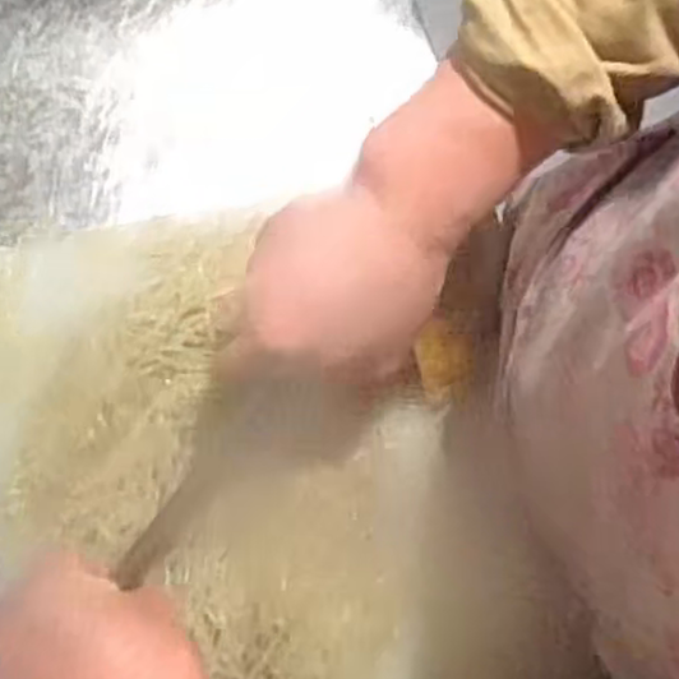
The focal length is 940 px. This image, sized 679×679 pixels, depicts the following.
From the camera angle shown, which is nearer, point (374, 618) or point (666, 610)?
point (666, 610)

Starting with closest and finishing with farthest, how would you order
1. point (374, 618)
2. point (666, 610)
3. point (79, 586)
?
point (666, 610)
point (79, 586)
point (374, 618)

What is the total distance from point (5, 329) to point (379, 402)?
224 millimetres

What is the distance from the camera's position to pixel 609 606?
1.356 ft

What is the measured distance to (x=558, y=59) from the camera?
0.372 m

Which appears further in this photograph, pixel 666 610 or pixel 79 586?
pixel 79 586

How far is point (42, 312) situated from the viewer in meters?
0.548

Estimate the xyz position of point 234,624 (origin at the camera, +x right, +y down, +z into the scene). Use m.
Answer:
(-0.056, 0.144, 0.498)

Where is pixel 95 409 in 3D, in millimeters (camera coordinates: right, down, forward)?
(-141, 40, 537)

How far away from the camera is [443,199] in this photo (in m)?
0.415

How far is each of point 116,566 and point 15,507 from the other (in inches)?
2.98

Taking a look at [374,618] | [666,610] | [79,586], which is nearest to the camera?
[666,610]

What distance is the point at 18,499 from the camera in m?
0.538

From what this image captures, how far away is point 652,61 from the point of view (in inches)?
14.74

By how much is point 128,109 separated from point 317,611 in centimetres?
32.9

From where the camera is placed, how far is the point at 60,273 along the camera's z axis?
551 millimetres

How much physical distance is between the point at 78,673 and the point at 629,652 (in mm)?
229

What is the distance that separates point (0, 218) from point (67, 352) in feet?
0.346

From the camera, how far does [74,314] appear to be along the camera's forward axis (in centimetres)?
54.6

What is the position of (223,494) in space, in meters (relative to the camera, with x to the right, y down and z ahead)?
(-0.064, 0.083, 0.523)

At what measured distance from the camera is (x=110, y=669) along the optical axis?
411 mm

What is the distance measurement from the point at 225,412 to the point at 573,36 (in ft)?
0.902
